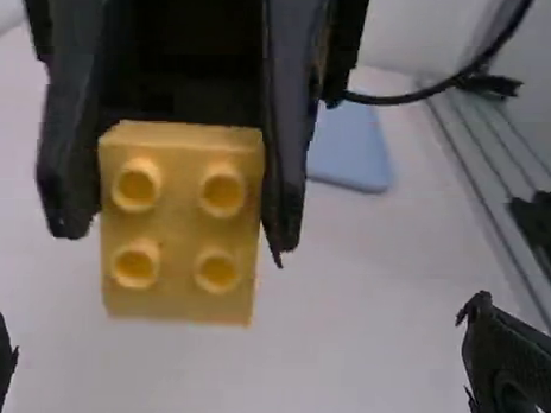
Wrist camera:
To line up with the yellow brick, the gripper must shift left.
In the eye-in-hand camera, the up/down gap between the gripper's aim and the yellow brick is 2.5 cm up.
